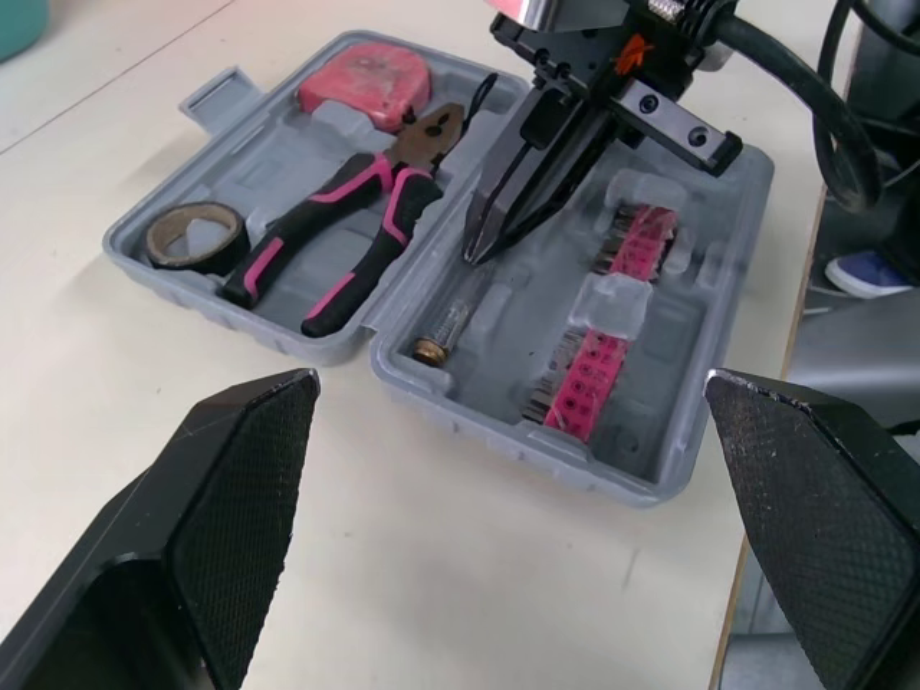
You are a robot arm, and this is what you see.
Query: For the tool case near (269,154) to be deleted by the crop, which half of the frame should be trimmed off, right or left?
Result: left
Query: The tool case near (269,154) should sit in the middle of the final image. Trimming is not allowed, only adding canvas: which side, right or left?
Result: left
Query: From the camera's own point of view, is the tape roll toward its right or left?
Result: left
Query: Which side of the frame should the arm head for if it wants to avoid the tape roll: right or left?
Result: right
